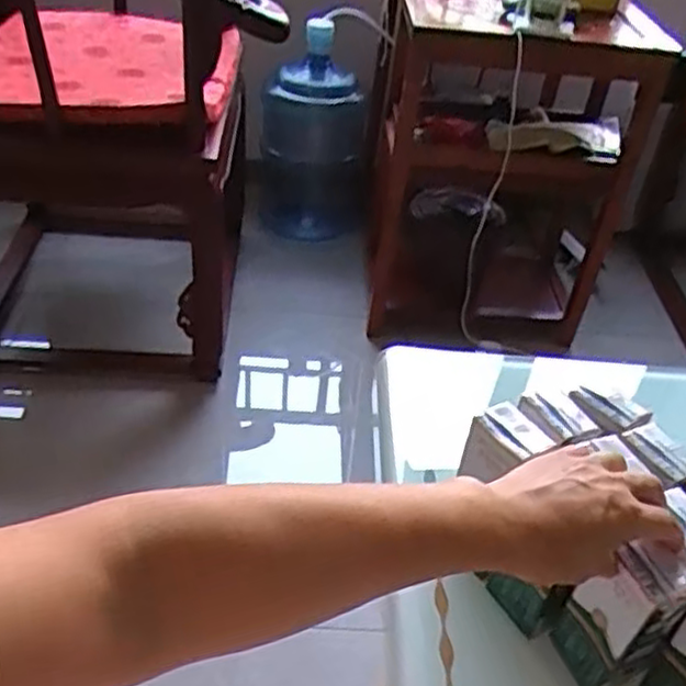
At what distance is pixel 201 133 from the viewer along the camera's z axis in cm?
129.3

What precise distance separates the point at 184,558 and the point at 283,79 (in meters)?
1.707

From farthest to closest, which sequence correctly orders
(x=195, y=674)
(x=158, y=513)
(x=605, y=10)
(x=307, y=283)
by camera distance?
(x=307, y=283), (x=605, y=10), (x=195, y=674), (x=158, y=513)

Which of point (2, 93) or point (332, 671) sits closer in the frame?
point (332, 671)

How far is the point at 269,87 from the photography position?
1899 millimetres

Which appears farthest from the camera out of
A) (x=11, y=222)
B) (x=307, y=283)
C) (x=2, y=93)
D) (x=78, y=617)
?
(x=307, y=283)

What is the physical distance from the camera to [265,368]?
2506 mm

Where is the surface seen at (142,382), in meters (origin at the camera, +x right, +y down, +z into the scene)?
(-0.371, 0.074, 1.479)

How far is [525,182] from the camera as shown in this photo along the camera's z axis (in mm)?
1623

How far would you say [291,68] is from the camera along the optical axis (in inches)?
72.49

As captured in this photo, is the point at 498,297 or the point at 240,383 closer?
the point at 498,297

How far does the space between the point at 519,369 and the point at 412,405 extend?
0.417ft

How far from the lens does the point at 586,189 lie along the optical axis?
5.622 feet

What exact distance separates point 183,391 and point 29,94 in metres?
0.558

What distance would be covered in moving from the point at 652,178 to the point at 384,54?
83.8cm

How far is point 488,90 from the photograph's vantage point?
159.3 centimetres

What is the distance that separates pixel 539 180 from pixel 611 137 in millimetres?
158

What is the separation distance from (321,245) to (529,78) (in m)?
0.585

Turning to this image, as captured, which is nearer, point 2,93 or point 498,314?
point 2,93

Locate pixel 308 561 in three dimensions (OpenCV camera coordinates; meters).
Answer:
(-0.015, 0.096, 0.345)

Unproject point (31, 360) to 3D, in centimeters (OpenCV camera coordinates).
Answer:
(-54.8, 3.2, 141.1)

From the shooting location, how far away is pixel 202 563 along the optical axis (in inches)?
12.61

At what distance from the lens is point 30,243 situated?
1729 mm
